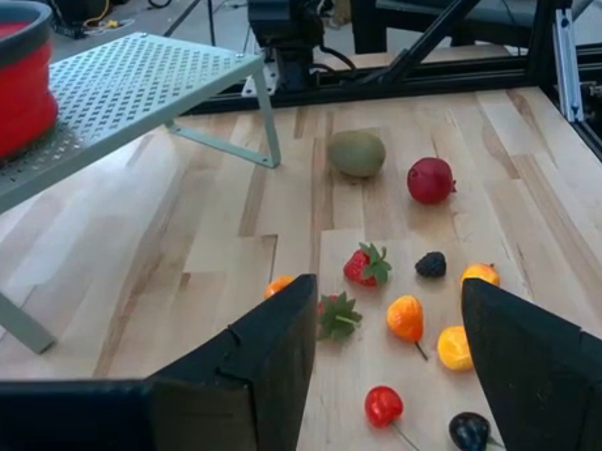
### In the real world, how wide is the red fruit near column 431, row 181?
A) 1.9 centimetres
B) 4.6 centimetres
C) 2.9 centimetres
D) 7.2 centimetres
B

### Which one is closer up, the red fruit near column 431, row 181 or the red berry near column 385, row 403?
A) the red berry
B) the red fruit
A

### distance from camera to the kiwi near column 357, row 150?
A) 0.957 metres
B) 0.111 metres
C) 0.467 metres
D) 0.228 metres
C

